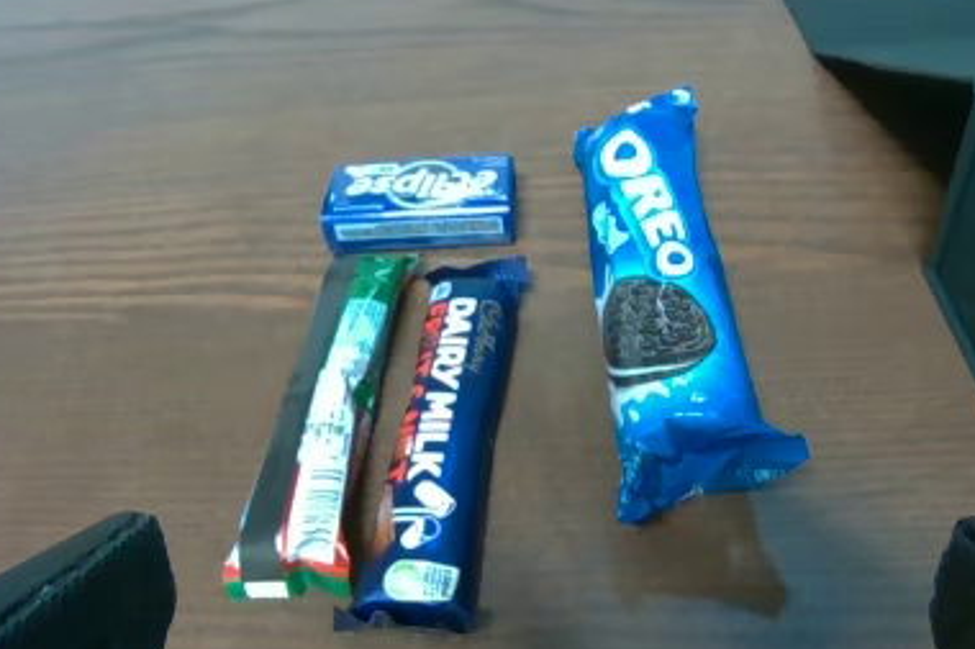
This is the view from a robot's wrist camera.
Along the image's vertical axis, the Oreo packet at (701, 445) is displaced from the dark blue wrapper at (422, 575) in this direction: up.
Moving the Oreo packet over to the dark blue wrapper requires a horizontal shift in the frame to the left.
